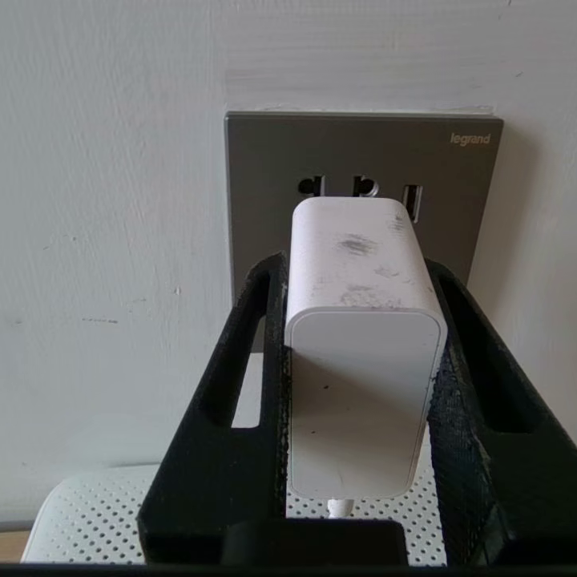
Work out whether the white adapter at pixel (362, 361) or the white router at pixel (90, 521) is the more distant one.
The white router.
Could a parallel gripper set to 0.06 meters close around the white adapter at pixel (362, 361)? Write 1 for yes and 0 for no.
1
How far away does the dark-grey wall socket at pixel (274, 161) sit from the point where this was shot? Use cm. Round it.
Around 16 centimeters.
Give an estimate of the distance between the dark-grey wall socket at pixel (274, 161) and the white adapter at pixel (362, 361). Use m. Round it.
Around 0.09 meters.
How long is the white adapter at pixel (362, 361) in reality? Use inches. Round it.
Around 3 inches.
